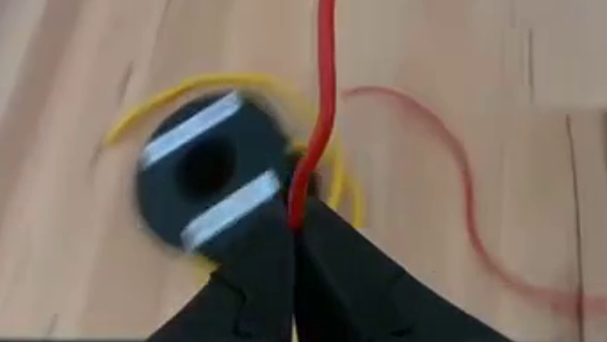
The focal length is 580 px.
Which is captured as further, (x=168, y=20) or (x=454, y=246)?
(x=168, y=20)

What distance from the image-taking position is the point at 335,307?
0.074 metres

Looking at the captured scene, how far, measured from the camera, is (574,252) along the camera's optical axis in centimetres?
22.1

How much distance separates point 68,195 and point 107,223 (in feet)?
0.097

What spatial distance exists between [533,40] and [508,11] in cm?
1.8

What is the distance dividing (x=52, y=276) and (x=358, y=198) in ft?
0.491

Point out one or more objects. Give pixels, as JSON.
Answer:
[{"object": "yellow cord", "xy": [134, 113]}, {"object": "red cord", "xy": [303, 164]}]

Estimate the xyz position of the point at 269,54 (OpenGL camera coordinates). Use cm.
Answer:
(-1.7, 5.8, -28.1)

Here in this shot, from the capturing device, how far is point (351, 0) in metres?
0.280

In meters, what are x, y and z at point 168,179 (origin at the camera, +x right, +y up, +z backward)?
(-0.054, -0.003, -0.224)

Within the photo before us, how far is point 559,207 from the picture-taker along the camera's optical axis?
22.7 centimetres

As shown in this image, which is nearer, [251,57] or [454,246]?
[454,246]

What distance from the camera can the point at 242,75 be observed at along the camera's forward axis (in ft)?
0.917

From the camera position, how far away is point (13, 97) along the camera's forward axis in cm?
31.4

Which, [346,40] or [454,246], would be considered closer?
[454,246]

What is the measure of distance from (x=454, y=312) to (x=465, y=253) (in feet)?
0.552

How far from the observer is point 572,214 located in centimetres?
22.5

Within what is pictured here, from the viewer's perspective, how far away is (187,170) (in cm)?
22.5
